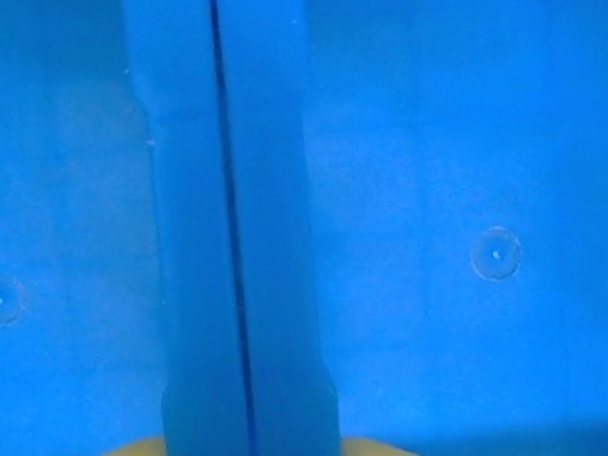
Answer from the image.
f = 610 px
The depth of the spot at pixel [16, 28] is 0.171 meters.
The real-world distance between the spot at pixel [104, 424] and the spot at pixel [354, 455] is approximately 0.129 meters.
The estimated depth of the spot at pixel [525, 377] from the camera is 0.196 meters.
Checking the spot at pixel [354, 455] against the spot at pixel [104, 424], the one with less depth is the spot at pixel [354, 455].
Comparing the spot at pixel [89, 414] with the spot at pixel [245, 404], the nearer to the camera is the spot at pixel [245, 404].
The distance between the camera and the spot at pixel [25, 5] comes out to 0.171 meters.
